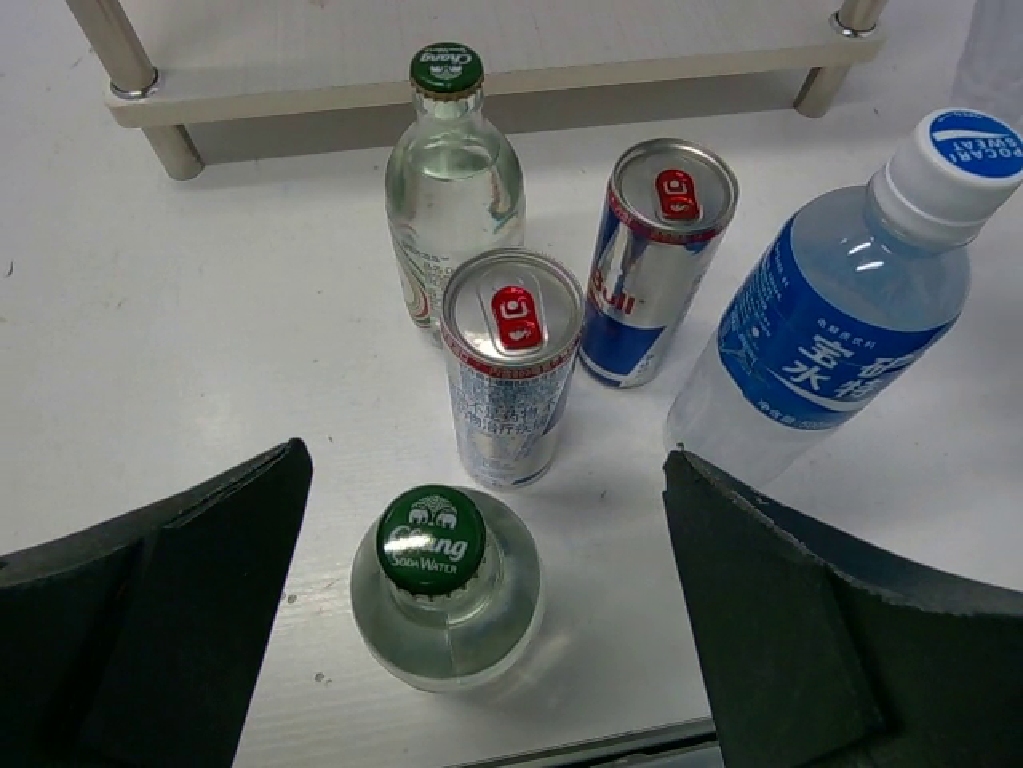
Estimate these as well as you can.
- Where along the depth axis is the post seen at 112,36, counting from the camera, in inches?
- 13.4 inches
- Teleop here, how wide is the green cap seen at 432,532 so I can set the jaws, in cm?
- 2.6 centimeters
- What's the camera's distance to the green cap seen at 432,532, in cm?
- 15.0 centimeters
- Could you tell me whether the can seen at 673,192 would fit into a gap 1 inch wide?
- no
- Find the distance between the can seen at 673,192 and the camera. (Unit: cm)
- 25.0 centimeters
